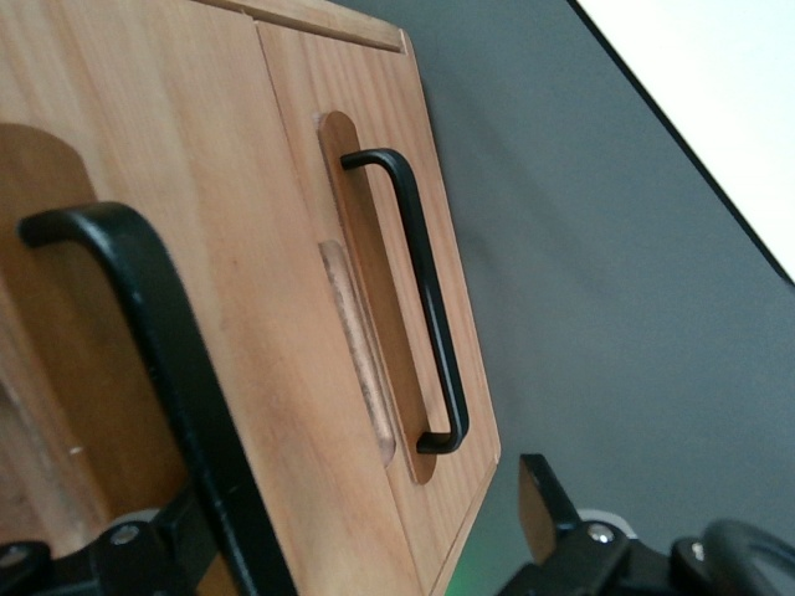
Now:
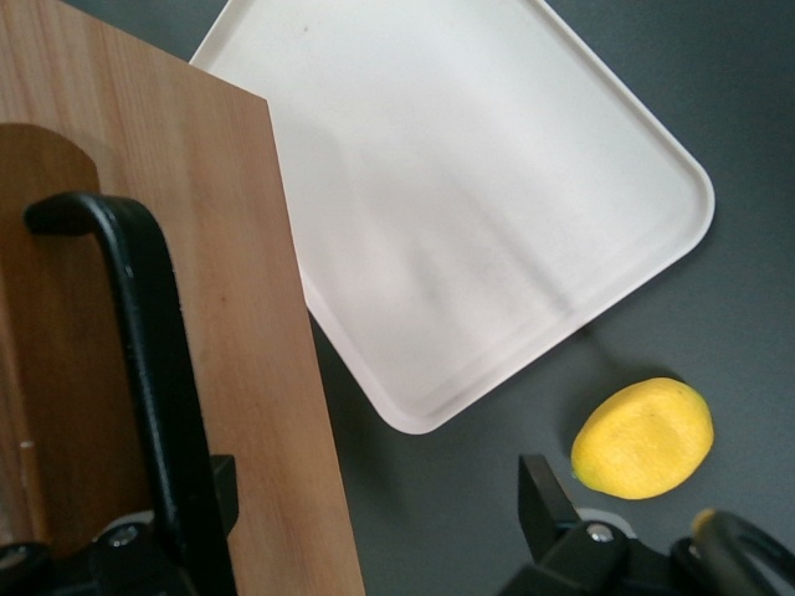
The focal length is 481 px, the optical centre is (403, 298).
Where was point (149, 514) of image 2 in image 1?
on the gripper
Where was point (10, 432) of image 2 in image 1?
moved
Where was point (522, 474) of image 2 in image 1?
on the gripper
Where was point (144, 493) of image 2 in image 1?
moved
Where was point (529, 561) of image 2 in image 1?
on the gripper
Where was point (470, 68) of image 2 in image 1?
out of view
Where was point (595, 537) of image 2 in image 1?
on the gripper
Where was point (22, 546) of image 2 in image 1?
on the gripper
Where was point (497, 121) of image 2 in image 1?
out of view
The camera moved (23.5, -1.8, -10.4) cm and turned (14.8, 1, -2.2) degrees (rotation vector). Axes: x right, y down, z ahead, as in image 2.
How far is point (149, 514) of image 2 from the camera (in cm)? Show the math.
Same point in image 1: it moves with the camera, so can't triangulate
Estimated depth ~ 11.3 cm
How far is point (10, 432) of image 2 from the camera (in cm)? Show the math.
Same point in image 1: it moved, so can't triangulate
Estimated depth ~ 10.6 cm
